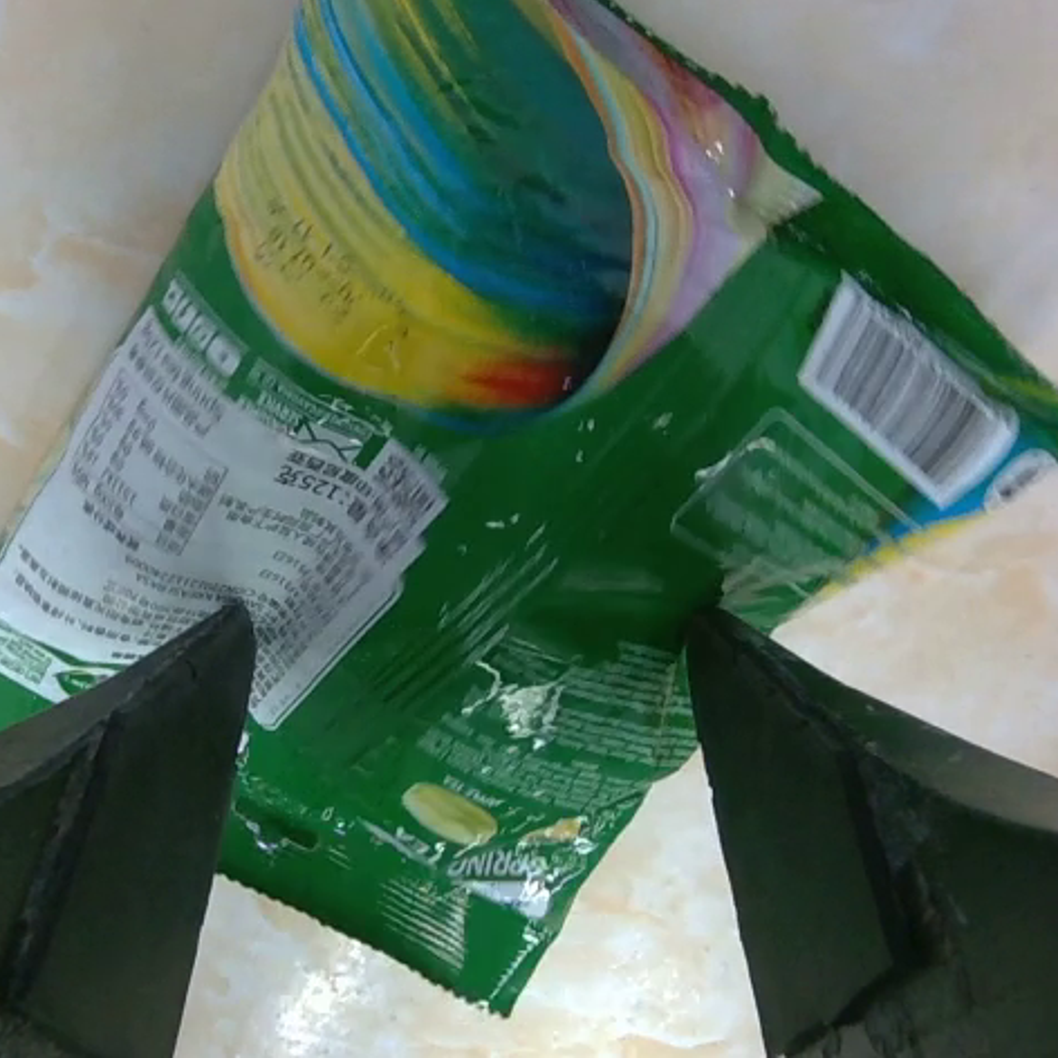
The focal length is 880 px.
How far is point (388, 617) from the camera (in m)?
0.14
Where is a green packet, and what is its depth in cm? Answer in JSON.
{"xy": [500, 545], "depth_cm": 13.2}
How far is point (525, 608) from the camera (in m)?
0.14
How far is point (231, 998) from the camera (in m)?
0.21
